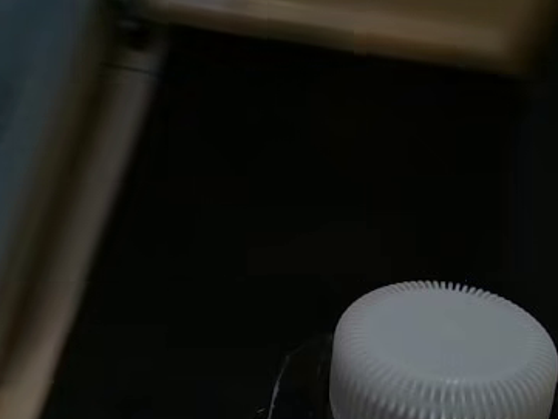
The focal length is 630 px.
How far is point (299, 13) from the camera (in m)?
0.55
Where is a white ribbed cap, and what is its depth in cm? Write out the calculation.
Location: (444, 371)
Edge pixels: (331, 369), (549, 409)
Size in pixels = √((549 − 331)² + (409 − 369)²) = 222 px
True size ≈ 2.5 cm
Depth = focal length × true size / size in pixels = 630 × 2.5 / 222 = 7.1 cm
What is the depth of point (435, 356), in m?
0.07
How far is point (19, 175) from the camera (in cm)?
47.1
